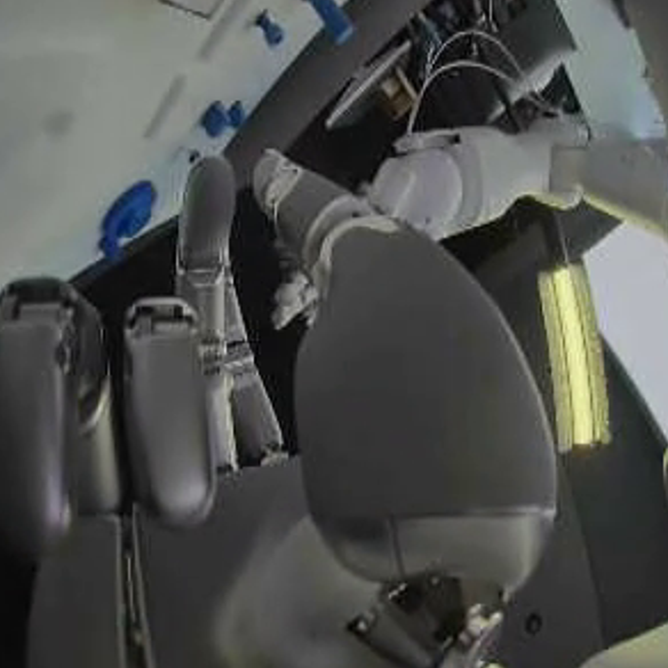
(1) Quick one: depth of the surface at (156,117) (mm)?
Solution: Approximately 165 mm.
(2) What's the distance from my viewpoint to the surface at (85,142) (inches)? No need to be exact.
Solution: Approximately 5 in.
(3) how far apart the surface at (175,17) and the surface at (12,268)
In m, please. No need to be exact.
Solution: Approximately 0.17 m.
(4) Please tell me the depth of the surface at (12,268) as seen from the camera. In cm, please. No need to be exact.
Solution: Approximately 13 cm.
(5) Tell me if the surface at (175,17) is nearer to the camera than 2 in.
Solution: No.
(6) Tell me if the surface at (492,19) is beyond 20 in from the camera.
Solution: Yes.
